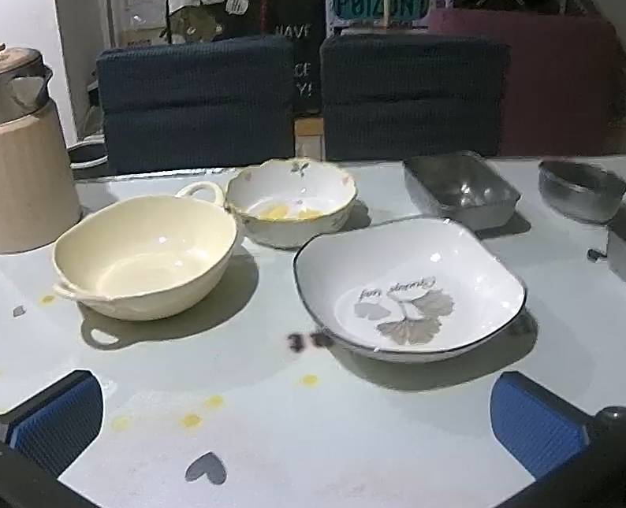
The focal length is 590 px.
What depth would a depth sensor at the camera report for the spot at pixel [527, 189] in inches? Just the number. Answer: 28.7
Estimate the distance between the camera and the spot at pixel [419, 348]. I need it in inches. Just the number. Answer: 18.8
Find which of the spot at pixel [352, 112] and the spot at pixel [414, 473] lies farther from the camera. Answer: spot at pixel [352, 112]
Does the spot at pixel [21, 339] fall at a range of less than 8 in from the camera? Write 1 for yes and 0 for no. Answer: 0
Estimate how far from the lens the spot at pixel [352, 146] is. I need it in inches. Just the number. Answer: 44.7
Give me the depth of the spot at pixel [625, 50]. I need it in inches. Just the number. Answer: 83.4
